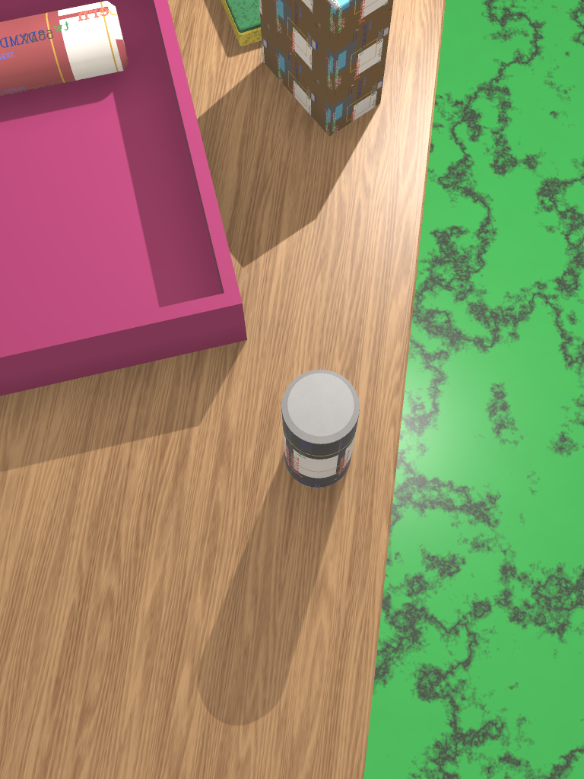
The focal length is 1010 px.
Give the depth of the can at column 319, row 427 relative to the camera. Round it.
Around 0.7 meters.

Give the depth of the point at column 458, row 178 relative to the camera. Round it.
Around 1.8 meters.

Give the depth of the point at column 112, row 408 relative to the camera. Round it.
Around 0.8 meters.

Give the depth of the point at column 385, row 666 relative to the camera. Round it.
Around 1.5 meters.

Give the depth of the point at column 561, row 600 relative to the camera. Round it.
Around 1.5 meters.

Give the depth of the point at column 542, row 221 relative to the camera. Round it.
Around 1.7 meters.

